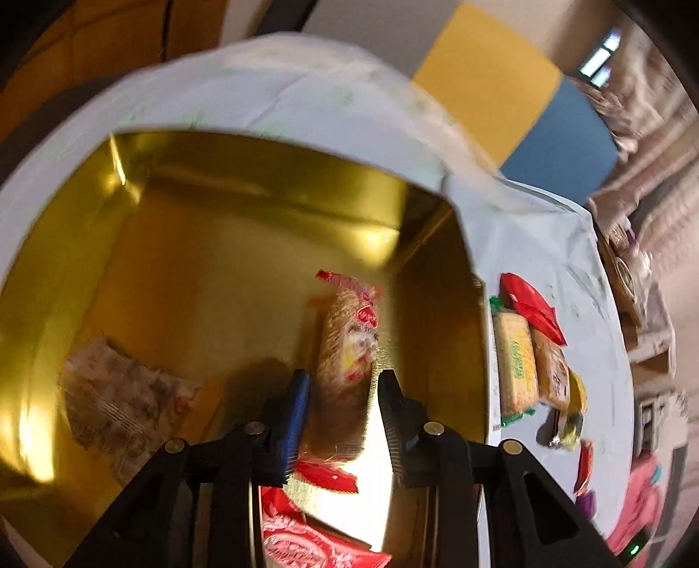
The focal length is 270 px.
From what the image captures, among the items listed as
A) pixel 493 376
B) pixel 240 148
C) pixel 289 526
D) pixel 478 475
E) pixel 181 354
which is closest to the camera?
pixel 478 475

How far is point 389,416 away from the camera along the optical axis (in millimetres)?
89

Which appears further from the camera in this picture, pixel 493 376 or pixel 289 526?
pixel 493 376

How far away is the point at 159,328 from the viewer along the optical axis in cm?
12.7

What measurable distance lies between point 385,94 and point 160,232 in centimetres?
43.9

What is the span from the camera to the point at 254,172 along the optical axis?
0.547ft

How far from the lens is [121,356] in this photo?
0.095 m

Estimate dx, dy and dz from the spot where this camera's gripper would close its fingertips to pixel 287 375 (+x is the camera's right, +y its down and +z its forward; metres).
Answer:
(-0.030, 0.004, 0.012)

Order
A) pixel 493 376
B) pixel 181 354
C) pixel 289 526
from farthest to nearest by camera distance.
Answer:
pixel 493 376 > pixel 181 354 > pixel 289 526

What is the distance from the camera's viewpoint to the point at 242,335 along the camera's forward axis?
14.2 centimetres

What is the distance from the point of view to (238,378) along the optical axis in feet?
0.435

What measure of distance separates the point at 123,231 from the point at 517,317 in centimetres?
32.3

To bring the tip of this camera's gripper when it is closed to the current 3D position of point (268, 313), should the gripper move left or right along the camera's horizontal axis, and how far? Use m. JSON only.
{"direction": "left", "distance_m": 0.044}

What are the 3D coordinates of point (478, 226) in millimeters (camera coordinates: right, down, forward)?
(152, -89, 267)

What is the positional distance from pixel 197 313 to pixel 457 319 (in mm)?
149

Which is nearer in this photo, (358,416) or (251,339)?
(358,416)

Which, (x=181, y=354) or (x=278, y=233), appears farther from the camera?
(x=278, y=233)

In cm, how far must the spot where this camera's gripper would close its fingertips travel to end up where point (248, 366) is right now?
5.2

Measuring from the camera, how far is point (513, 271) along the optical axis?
264 mm

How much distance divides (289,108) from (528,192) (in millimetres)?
780

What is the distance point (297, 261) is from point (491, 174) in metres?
0.779

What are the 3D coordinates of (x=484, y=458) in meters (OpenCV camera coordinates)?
(0.044, 0.047, 0.065)

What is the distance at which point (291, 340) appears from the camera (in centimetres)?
15.1

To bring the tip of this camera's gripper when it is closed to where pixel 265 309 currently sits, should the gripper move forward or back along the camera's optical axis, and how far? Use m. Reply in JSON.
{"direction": "forward", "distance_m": 0.022}

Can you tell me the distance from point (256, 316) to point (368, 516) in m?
0.136

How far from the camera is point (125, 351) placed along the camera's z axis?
0.114 m

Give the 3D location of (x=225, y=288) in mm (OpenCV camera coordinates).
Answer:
(-70, -10, 149)
